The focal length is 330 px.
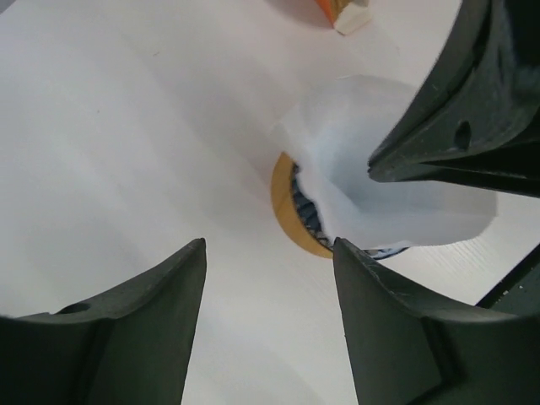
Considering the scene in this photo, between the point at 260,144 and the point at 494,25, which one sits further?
the point at 260,144

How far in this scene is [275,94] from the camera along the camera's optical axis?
1.407 feet

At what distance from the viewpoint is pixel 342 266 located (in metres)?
0.13

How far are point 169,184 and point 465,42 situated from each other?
15.21 inches

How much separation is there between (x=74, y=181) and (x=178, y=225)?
14.7cm

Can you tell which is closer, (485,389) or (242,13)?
(485,389)

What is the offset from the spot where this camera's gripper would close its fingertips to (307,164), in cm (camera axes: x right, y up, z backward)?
(2.2, 4.1, -3.9)

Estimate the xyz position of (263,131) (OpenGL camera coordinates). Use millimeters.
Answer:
(-12, 96, -428)

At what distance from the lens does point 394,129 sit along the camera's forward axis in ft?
0.45

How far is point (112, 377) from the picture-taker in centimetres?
6.6

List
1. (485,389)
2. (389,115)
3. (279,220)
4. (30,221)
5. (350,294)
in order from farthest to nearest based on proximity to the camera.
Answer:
(30,221) → (279,220) → (389,115) → (350,294) → (485,389)

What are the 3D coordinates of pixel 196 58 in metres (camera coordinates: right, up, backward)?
(-0.100, 0.191, -0.428)

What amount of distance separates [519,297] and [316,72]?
0.40 meters

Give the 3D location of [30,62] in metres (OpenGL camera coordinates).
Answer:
(-0.316, 0.185, -0.425)

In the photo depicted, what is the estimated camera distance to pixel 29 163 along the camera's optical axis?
424mm

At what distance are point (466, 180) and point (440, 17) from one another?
1.325ft

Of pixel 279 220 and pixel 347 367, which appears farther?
pixel 347 367

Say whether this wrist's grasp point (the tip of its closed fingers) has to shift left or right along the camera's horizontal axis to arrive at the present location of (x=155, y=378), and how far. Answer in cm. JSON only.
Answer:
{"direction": "left", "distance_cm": 2.9}

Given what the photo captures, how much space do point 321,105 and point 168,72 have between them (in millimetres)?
311

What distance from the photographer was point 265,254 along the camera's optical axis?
0.43m

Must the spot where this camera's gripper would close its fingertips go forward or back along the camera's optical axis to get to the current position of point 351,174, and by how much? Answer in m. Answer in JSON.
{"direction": "forward", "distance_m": 0.072}

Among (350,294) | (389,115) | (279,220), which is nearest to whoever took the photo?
(350,294)

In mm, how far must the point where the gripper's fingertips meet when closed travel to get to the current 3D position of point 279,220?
141

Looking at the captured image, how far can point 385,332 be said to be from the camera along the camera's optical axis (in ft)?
0.27

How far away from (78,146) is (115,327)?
435 millimetres

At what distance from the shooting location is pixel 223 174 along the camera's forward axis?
0.43 metres

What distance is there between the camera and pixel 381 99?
7.34 inches
